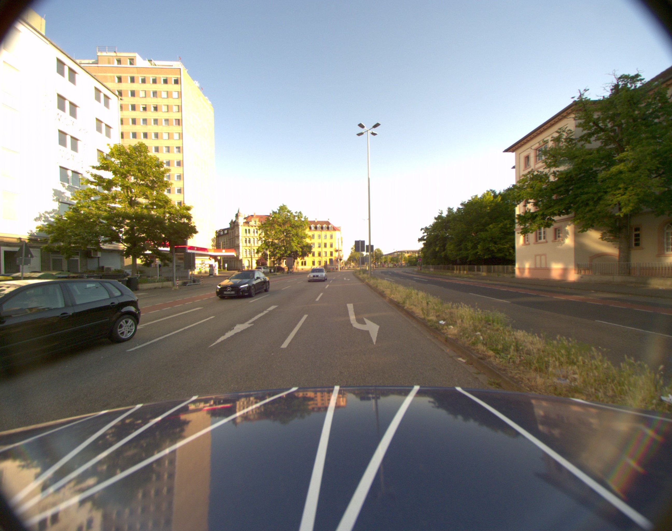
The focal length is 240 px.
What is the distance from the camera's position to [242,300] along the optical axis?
40.8ft

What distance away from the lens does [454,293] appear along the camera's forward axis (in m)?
12.8

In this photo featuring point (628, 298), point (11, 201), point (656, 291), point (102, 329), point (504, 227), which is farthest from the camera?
point (504, 227)

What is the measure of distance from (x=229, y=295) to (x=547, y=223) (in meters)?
22.0

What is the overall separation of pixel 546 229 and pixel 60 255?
38761mm

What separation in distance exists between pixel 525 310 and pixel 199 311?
12151 millimetres

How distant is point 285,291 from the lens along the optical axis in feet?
53.3

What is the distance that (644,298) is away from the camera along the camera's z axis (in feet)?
35.8

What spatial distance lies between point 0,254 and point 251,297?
55.5 ft

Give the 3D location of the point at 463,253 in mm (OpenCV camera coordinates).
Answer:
(16643, -1855, 31119)

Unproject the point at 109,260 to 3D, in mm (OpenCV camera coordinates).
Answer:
(-21362, -742, 22126)

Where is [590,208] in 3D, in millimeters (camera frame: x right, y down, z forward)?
(15179, -3544, 14124)

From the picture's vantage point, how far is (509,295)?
40.0ft

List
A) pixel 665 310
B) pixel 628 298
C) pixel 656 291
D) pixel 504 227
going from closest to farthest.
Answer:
pixel 665 310
pixel 628 298
pixel 656 291
pixel 504 227

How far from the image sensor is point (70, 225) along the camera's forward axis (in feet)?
45.9

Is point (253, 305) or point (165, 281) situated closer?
point (253, 305)

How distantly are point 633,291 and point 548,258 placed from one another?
7511mm

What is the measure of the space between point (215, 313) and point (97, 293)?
4308 millimetres

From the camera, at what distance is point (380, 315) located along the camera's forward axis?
7747mm

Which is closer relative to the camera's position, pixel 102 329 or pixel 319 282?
pixel 102 329

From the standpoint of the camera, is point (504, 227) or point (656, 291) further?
point (504, 227)

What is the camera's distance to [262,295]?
13905 millimetres

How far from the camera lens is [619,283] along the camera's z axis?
572 inches
